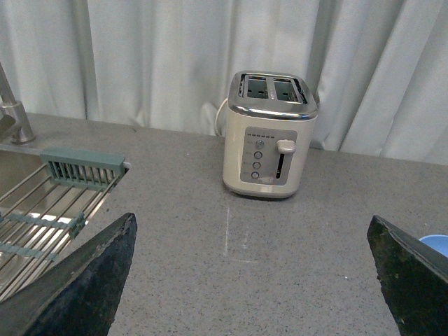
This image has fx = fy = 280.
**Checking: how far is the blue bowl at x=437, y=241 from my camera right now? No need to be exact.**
16 inches.

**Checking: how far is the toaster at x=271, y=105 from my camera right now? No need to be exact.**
18 inches.

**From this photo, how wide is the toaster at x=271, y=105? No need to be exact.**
6 inches.

